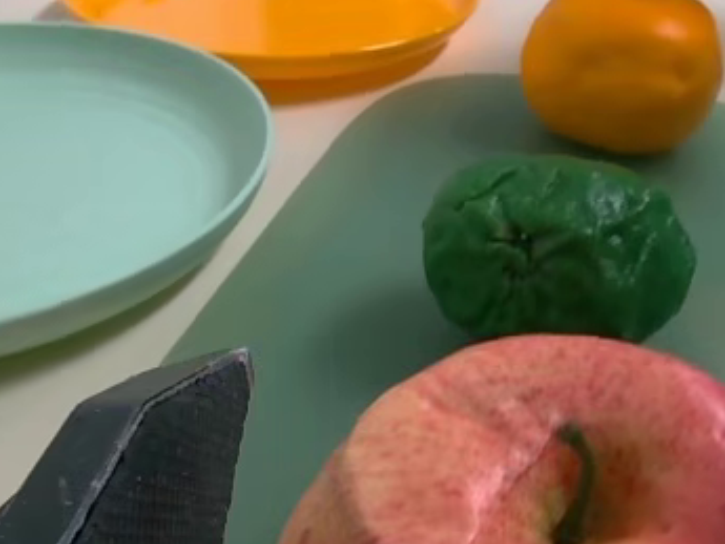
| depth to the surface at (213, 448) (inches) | 3.6 |
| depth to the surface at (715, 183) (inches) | 11.4 |
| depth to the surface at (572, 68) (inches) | 11.1 |
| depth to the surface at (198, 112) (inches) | 12.5 |
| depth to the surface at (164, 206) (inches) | 10.8 |
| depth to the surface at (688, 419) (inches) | 4.2 |
